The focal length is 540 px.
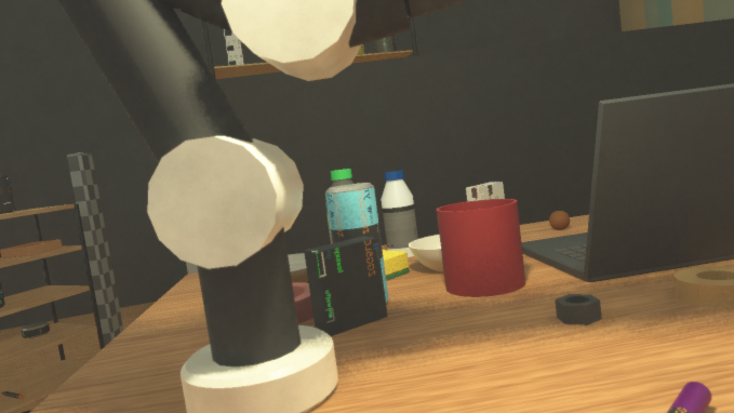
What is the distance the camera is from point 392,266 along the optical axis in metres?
0.70

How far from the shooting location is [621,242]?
21.70 inches

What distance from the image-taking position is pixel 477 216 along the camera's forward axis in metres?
0.56

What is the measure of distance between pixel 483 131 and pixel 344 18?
841mm

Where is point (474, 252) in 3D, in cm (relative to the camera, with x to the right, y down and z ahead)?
(11.3, 4.8, 56.5)

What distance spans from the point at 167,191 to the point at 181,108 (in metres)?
0.06

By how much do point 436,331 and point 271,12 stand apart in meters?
0.30

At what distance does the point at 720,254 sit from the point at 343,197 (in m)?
0.41

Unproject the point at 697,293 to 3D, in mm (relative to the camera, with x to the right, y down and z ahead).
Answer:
(282, 74, 457)

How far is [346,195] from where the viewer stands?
557mm

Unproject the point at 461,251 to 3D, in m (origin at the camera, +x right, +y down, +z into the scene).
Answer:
(0.100, 0.048, 0.572)

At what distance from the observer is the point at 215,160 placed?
336 mm

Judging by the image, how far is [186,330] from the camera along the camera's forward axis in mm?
594

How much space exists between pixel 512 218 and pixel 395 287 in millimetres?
172

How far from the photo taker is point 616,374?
35.4 centimetres

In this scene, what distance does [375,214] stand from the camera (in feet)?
1.89

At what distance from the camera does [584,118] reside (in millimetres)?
1148
